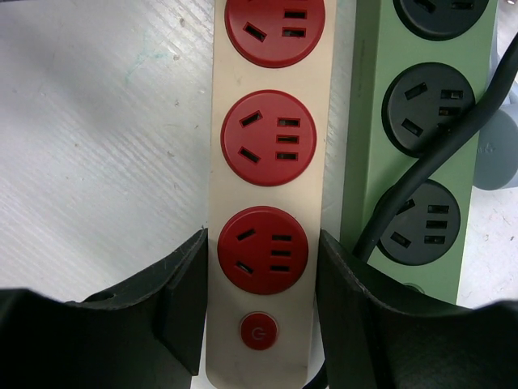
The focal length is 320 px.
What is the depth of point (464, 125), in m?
0.117
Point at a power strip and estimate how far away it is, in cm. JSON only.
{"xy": [272, 44], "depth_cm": 11.6}
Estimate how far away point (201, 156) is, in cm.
15.1
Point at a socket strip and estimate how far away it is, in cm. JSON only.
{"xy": [236, 366], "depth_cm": 13.4}
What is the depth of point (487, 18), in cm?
12.0
